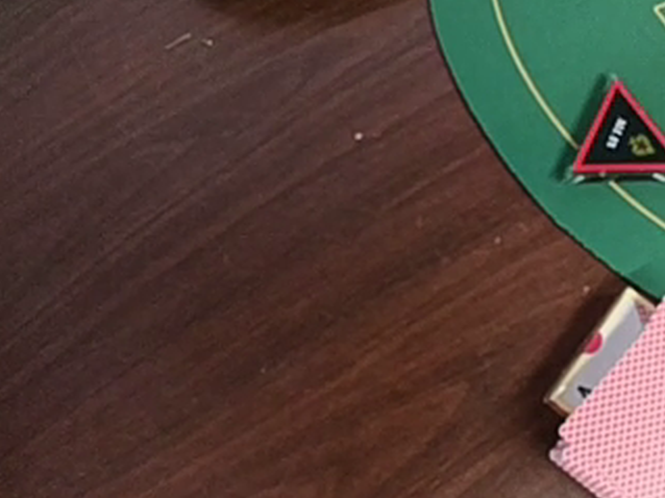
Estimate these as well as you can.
Tell me how far into the scene the spot at (620, 411) sits, measured from the camera.
a) 0.470m
b) 0.272m
Answer: b)
Tell me how far into the scene the spot at (96, 159) sits, measured from the camera.
a) 0.763m
b) 1.521m
c) 3.031m
d) 0.383m
Answer: d)
Tell me how far into the scene the spot at (597, 5) sits, measured from the camera.
a) 0.885m
b) 0.368m
c) 0.571m
d) 0.237m
Answer: b)
Tell me how far into the scene the spot at (188, 303) sits, measured from the camera.
a) 0.102m
b) 0.648m
c) 0.350m
d) 0.189m
Answer: c)
Tell me how far into the scene the spot at (94, 315) sits, measured from the camera.
a) 0.141m
b) 0.089m
c) 0.356m
d) 0.224m
Answer: c)
Tell me how far into the scene the spot at (140, 411) sits, measured from the camera.
a) 0.338m
b) 0.687m
c) 0.167m
Answer: a)
Is the separation between the spot at (438, 134) and the camera under 0.5m?
a) Yes
b) No
Answer: a)
